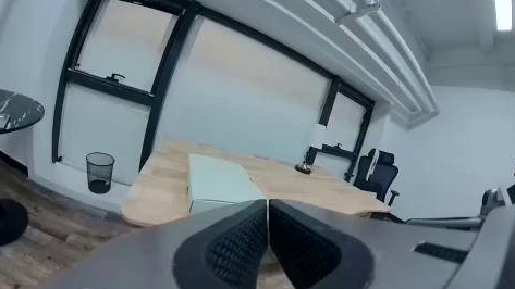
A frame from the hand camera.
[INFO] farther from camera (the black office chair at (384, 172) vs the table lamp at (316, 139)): The black office chair.
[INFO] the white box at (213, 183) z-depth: 19.1 inches.
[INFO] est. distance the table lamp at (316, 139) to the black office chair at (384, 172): 53.2 inches.
